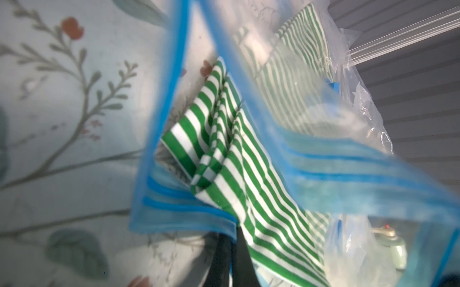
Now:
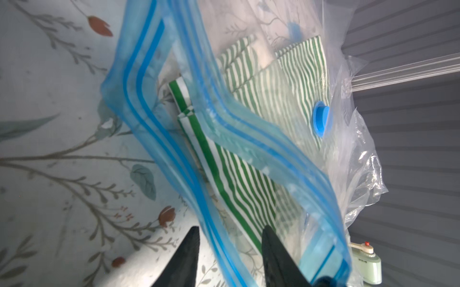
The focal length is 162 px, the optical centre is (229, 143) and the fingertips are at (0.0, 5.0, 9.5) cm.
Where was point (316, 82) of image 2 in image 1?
[319, 58]
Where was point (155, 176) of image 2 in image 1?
[102, 238]
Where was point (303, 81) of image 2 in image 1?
[307, 61]
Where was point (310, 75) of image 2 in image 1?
[312, 51]
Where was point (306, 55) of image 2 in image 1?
[304, 30]
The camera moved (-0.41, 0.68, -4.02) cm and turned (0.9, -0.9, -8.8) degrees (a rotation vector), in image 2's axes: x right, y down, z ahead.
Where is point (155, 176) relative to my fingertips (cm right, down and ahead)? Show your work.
In image 1: (102, 238)
Lens distortion: small
Corrected for the turn = (102, 238) rotated by (-0.9, 0.9, 8.8) degrees = (92, 220)
Shift in x = 92 - 155 = -63 px
Pixels from centre = 92 - 229 = -137 px
Depth = (focal length * move right - pixels from centre * move ahead) / shift = (162 * (-0.41) - (-137) * (-4.02)) / (-63) = (-66.42 - 550.74) / (-63) = -617.16 / (-63) = 9.8 cm
Right of the camera = (x - centre x) * depth / focal length = (155 - 229) * 9.8 / 162 = -4.5 cm
Down from the camera = (y - centre y) * depth / focal length = (176 - 143) * 9.8 / 162 = 2.0 cm
From the fingertips = (right, down, depth) - fingertips = (-4.5, 2.0, 9.8) - (0.0, 5.0, 9.5) = (-4.5, -3.0, 0.3) cm
Between the fingers? no
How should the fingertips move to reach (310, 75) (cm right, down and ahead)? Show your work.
In image 1: (312, 51)
Lens distortion: small, but non-square pixels can throw off triangulation
Depth by eye ≈ 25.0 cm
Right of the camera ≈ 12.5 cm
Down from the camera ≈ -9.9 cm
From the fingertips = (right, down, depth) - fingertips = (12.5, -9.9, 25.0) - (0.0, 5.0, 9.5) = (12.5, -14.9, 15.5) cm
Between the fingers? no
